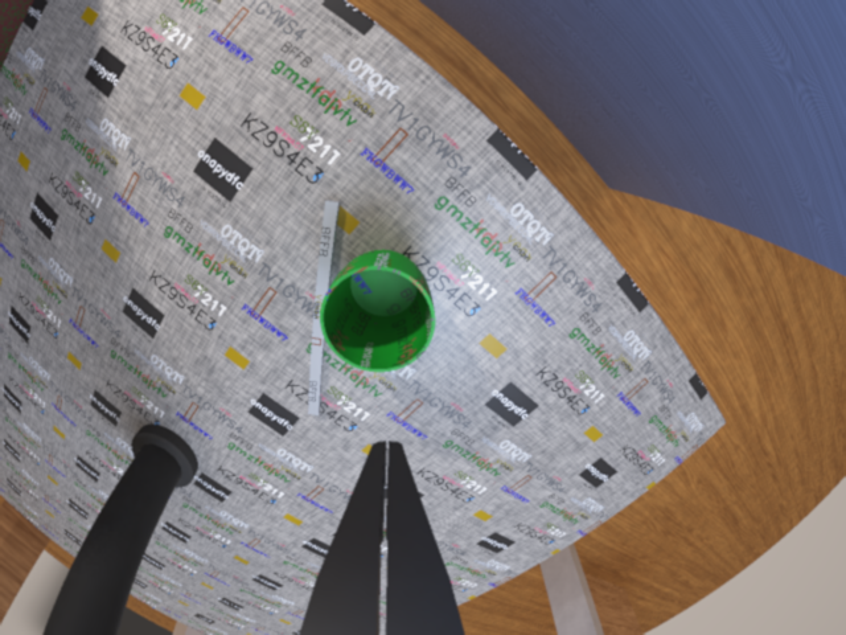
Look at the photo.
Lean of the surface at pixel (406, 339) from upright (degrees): 4
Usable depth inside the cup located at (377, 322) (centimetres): 7.2
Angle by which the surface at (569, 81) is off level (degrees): 90
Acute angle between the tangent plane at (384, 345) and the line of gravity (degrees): 4
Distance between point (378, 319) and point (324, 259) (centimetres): 6.6
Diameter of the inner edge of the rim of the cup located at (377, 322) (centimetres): 7.1
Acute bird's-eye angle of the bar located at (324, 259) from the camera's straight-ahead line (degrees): 14
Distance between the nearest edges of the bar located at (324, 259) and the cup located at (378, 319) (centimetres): 1.5
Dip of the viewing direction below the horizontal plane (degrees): 66
